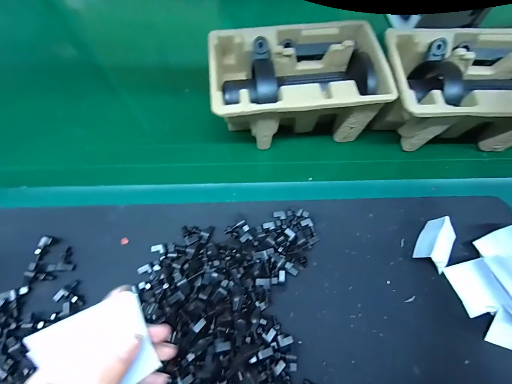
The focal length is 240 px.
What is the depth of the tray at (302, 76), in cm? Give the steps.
Opposite edges: (209, 94), (394, 80)
Physical size ≈ 27.4 cm
Apparent size = √((394 − 209)² + (94 − 80)²) = 186 px
Distance = focal length × physical size / apparent size = 240 × 27.4 / 186 = 35.4 cm
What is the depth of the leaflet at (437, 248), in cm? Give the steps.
Opposite edges: (447, 216), (438, 273)
Physical size ≈ 7.4 cm
Apparent size = √((447 − 438)² + (273 − 216)²) = 58 px
Distance = focal length × physical size / apparent size = 240 × 7.4 / 58 = 30.6 cm
